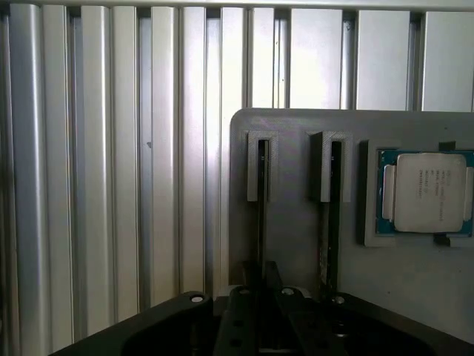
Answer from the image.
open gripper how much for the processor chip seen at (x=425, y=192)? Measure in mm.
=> Best guess: 39 millimeters.
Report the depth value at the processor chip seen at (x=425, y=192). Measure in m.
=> 0.152 meters.
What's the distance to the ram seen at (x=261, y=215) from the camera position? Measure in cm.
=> Roughly 14.8 centimeters from the viewpoint.
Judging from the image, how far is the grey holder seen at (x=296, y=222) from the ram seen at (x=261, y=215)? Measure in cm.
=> I get 2.8 centimeters.
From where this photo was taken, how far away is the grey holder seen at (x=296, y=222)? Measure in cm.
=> The grey holder seen at (x=296, y=222) sits about 16.5 centimeters away.
